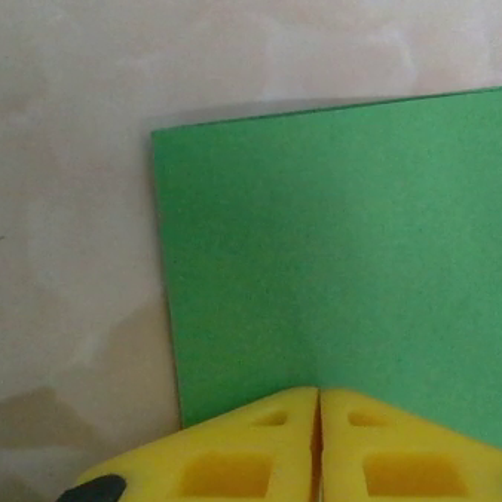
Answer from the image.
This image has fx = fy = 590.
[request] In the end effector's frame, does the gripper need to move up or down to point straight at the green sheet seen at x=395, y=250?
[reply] The gripper should go up.
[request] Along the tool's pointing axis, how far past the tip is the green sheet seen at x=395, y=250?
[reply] Estimated 0.6 in.
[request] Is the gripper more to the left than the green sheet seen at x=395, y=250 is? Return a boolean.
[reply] true
